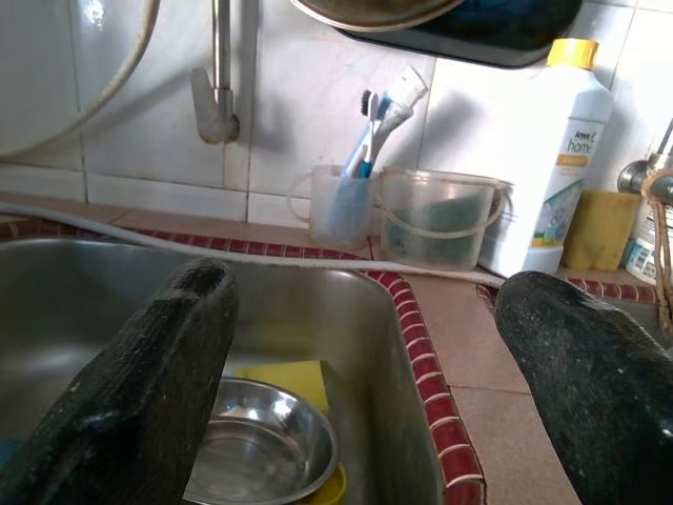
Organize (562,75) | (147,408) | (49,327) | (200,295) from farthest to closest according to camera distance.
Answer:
(49,327)
(562,75)
(200,295)
(147,408)

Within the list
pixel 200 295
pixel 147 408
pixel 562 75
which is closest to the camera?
pixel 147 408

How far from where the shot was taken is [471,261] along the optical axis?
0.414 metres

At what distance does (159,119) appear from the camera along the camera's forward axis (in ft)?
1.541

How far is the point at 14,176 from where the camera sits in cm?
48.8

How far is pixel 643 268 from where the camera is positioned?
0.481 meters

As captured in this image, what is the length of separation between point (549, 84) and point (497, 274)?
0.186 metres

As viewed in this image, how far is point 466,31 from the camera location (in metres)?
0.404

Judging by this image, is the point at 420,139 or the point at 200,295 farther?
the point at 420,139

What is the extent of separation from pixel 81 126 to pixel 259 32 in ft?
0.738

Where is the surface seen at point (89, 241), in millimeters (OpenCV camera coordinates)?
(-249, -9, 426)

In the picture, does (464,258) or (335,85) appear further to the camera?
(335,85)

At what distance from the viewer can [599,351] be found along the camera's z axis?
0.068 meters

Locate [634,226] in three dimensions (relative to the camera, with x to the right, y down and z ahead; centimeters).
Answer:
(35.0, -2.8, 49.4)

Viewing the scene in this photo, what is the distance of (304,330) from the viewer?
1.505 feet

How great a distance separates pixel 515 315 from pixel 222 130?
37.8cm

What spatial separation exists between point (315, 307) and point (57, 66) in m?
0.376

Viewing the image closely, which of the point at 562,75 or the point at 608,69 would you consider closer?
the point at 562,75

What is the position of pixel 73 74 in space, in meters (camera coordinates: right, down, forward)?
(-0.283, -0.189, 0.452)

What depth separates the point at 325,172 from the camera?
46.1 centimetres

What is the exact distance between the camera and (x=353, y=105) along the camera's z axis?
1.531 ft

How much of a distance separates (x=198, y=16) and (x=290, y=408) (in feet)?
1.296

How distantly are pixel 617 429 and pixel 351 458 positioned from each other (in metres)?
0.338
